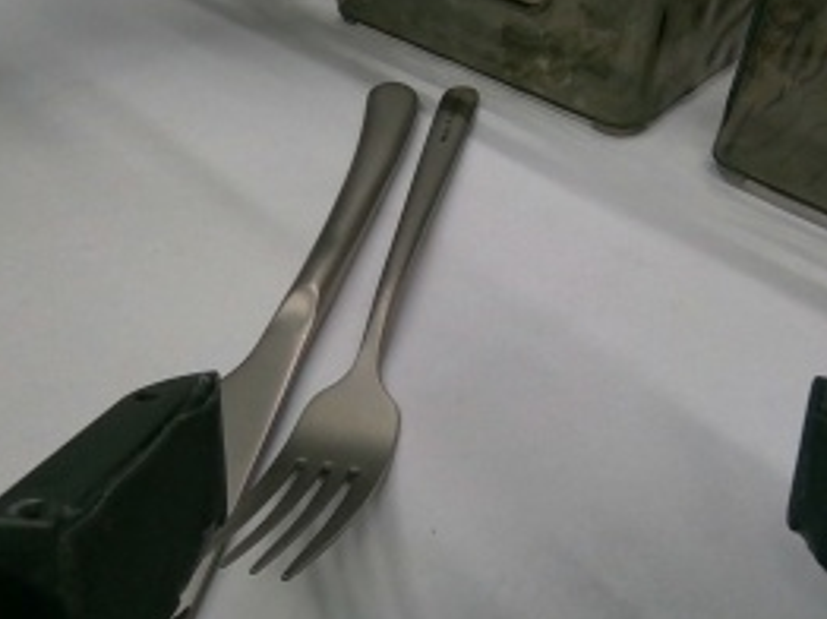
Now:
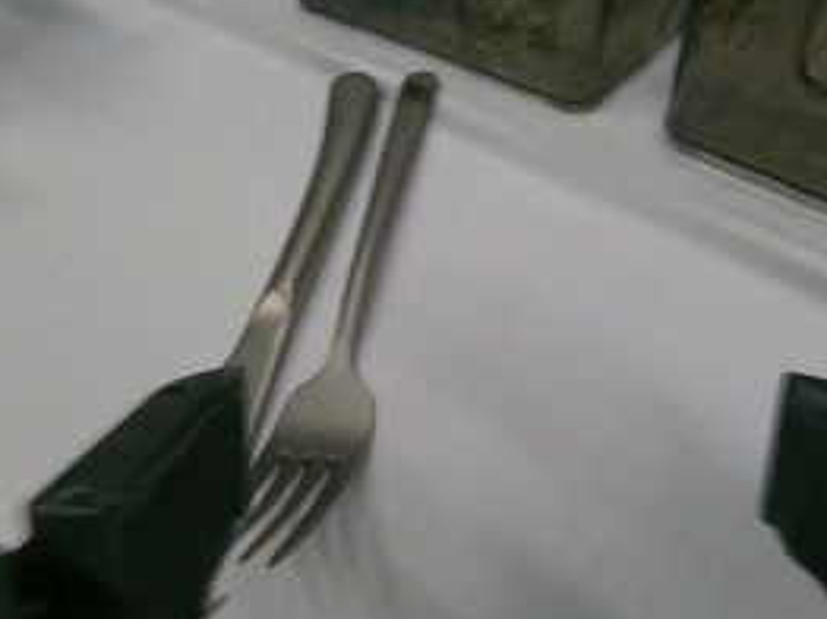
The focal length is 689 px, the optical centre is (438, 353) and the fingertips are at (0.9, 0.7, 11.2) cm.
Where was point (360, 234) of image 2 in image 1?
[392, 241]
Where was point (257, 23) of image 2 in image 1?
[296, 30]
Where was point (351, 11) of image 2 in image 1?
[394, 24]
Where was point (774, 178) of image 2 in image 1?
out of view
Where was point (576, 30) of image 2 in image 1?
[625, 54]
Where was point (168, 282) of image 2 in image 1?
[188, 276]
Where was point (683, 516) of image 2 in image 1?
[725, 554]
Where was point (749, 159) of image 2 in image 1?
[800, 192]
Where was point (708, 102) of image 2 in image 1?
[761, 131]
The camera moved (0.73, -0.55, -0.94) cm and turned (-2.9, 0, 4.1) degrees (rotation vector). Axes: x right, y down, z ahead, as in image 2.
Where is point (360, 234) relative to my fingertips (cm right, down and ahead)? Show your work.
In image 1: (392, 241)
Lens distortion: small
Corrected for the turn = (392, 241) rotated by (2.9, 0, -4.1) degrees = (382, 209)
Parallax in y = 209 - 234 = -25 px
Pixels from centre = 209 - 353 = -144 px
Depth = (focal length * move down - pixels from centre * move ahead) / parallax = (689 * (-0.55) - (-144) * (-0.94)) / (-25) = (-378.95 - 135.36) / (-25) = -514.31 / (-25) = 20.6 cm
Right of the camera = (x - centre x) * depth / focal length = (360 - 438) * 20.6 / 689 = -2.3 cm
Down from the camera = (y - centre y) * depth / focal length = (234 - 353) * 20.6 / 689 = -3.6 cm
Offset = (right, down, depth) - fingertips = (-2.3, -3.6, 20.6) - (0.9, 0.7, 11.2) = (-3.2, -4.3, 9.4) cm
Is that point where the fingertips would close? no
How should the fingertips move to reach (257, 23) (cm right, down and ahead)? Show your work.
In image 1: (296, 30)
Lens distortion: small
Corrected for the turn = (296, 30) rotated by (2.9, 0, -4.1) degrees = (268, -2)
Parallax in y = -2 - 23 = -25 px
Pixels from centre = -2 - 353 = -355 px
Depth = (focal length * move down - pixels from centre * move ahead) / parallax = (689 * (-0.55) - (-355) * (-0.94)) / (-25) = (-378.95 - 333.7) / (-25) = -712.65 / (-25) = 28.5 cm
Right of the camera ≈ -7.5 cm
Down from the camera ≈ -13.8 cm
Offset = (right, down, depth) - fingertips = (-7.5, -13.8, 28.5) - (0.9, 0.7, 11.2) = (-8.4, -14.5, 17.3) cm
Is that point where the fingertips would close? no
